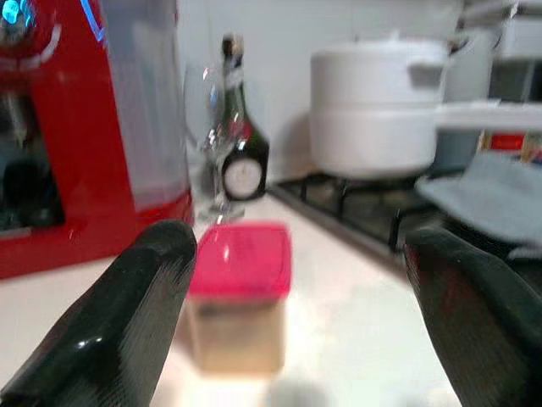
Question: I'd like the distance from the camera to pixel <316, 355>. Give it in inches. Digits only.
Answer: 9.0

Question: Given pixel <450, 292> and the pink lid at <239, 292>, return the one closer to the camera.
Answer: pixel <450, 292>

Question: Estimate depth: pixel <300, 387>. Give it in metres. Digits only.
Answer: 0.204

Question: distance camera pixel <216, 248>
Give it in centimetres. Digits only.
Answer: 23.1

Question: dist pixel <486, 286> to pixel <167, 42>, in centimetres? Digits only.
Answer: 38.8

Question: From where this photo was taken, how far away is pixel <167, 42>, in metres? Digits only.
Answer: 0.367

